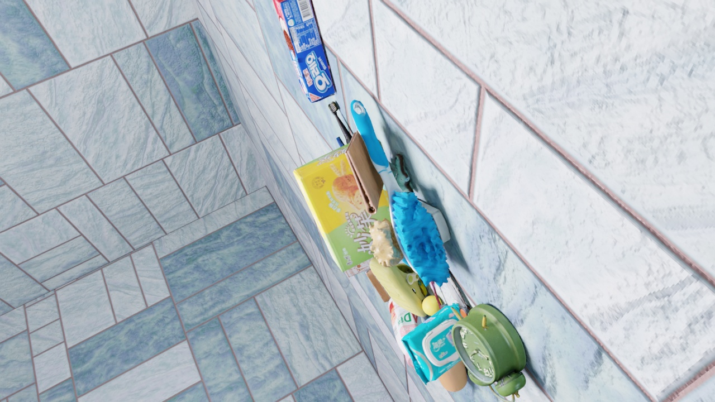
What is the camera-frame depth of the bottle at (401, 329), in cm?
115.1
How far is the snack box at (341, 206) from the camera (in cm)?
96.2
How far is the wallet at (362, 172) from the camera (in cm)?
83.5
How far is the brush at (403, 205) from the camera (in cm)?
81.5
